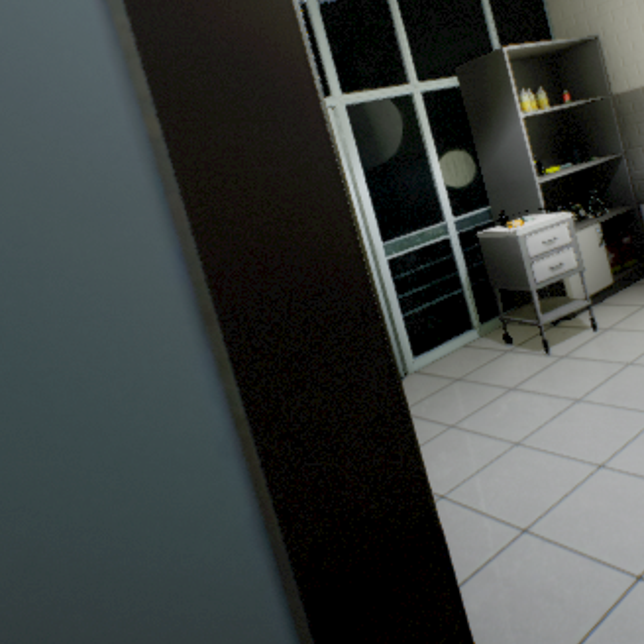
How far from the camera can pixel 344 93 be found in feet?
14.1

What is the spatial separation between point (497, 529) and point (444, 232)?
2.69m

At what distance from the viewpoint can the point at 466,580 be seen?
233 centimetres

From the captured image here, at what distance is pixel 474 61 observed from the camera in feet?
14.7

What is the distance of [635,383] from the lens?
328 centimetres

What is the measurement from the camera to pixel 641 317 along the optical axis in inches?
166

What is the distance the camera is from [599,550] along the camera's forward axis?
2.20 meters

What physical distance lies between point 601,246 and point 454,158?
1394 mm

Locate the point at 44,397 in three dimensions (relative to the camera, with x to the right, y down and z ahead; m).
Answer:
(-0.16, 0.04, 0.43)

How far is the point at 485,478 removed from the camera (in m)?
2.92

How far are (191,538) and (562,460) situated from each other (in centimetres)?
267

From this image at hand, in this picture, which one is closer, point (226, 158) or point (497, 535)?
point (226, 158)

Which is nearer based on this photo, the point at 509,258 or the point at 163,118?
the point at 163,118

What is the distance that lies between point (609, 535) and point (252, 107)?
195 cm

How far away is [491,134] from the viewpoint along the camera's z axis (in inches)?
181

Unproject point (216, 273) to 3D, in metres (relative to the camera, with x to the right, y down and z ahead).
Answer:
(-0.19, -0.10, 1.26)

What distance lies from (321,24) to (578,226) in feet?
8.29

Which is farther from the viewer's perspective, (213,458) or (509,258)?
(509,258)

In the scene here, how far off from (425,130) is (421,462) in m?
3.60

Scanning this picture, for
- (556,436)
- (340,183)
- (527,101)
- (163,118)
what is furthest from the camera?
(527,101)

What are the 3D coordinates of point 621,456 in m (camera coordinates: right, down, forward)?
(1.31, 0.58, 2.69)

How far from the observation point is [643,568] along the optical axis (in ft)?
6.73

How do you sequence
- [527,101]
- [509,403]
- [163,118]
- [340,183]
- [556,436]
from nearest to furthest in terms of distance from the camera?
[163,118] < [340,183] < [556,436] < [509,403] < [527,101]
